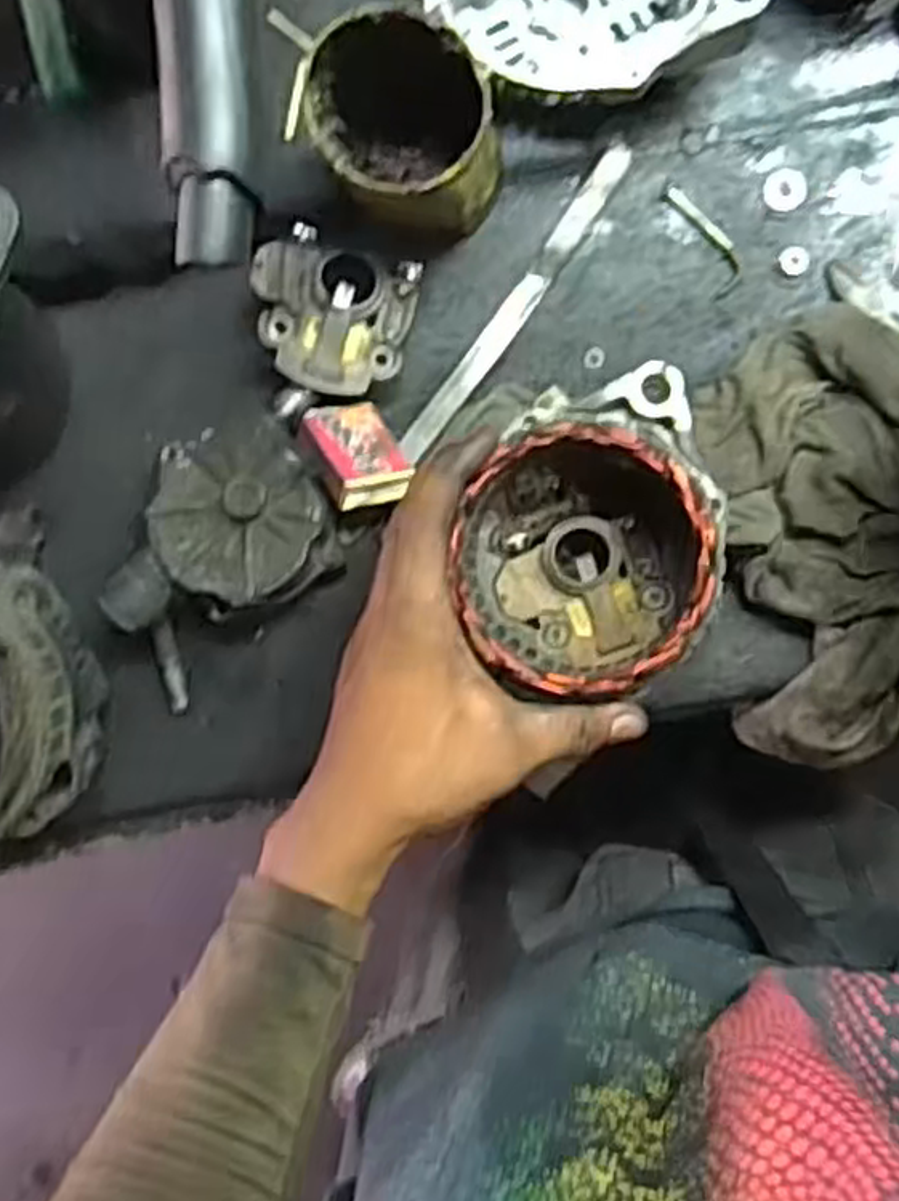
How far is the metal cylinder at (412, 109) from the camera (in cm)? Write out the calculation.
Edge pixels: (402, 8), (402, 233)
Physical span ≈ 10.1 cm
Span in the image = 233 - 8 = 225 px
Focal length ≈ 1070 px
Depth = focal length · physical span / span in the image = 1070 · 10.1 / 225 = 48.0 cm
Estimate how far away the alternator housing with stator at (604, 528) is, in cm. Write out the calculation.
Edge pixels: (600, 394), (600, 703)
Physical span ≈ 13.7 cm
Span in the image = 703 - 394 = 309 px
Depth = focal length · physical span / span in the image = 1070 · 13.7 / 309 = 47.4 cm
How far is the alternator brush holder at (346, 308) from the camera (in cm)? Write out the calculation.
Edge pixels: (248, 282), (421, 282)
Physical span ≈ 8.5 cm
Span in the image = 421 - 248 = 173 px
Depth = focal length · physical span / span in the image = 1070 · 8.5 / 173 = 52.6 cm
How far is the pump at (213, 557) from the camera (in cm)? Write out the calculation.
Edge pixels: (115, 630), (306, 459)
Physical span ≈ 12.5 cm
Span in the image = √((306 - 115)² + (630 - 459)²) = 256 px
Depth = focal length · physical span / span in the image = 1070 · 12.5 / 256 = 52.2 cm
